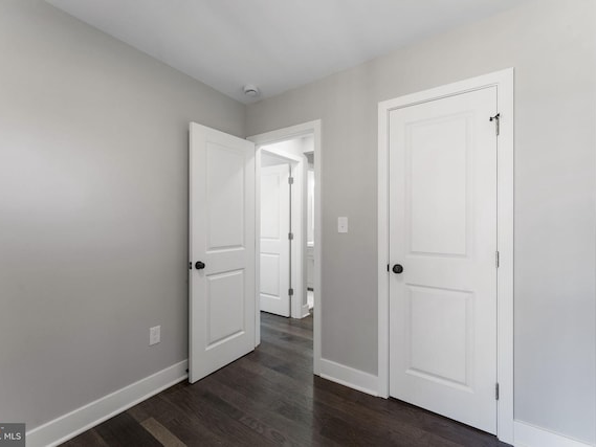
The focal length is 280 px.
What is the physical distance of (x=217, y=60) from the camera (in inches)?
80.3

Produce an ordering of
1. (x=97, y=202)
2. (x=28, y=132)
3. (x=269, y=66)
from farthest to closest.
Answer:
(x=269, y=66), (x=97, y=202), (x=28, y=132)

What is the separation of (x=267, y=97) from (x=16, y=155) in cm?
189

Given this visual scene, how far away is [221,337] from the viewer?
2.36 m

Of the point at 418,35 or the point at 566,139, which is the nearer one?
the point at 566,139

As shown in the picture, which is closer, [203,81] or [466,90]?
[466,90]

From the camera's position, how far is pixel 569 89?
1.46 metres

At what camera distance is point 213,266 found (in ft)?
7.48

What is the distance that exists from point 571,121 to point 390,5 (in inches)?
44.2

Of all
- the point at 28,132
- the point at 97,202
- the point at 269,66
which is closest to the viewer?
the point at 28,132

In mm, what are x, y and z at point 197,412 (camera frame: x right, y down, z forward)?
(-657, 1231, 1771)

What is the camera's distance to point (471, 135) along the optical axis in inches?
67.3

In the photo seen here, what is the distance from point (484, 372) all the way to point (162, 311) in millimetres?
2168

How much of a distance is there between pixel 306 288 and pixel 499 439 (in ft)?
7.87

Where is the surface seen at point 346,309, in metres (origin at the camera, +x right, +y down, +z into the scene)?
(0.37, 0.67, 2.17)

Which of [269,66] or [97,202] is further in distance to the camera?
[269,66]

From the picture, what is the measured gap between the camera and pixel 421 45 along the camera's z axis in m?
1.87

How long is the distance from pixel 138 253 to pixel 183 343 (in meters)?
0.84

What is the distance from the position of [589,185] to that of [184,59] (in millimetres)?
2563

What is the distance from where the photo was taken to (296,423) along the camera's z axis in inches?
67.0

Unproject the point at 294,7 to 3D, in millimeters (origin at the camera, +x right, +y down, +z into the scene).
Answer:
(-22, -1217, 1561)

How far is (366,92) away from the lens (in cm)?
209

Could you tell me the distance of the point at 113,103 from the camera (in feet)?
5.78
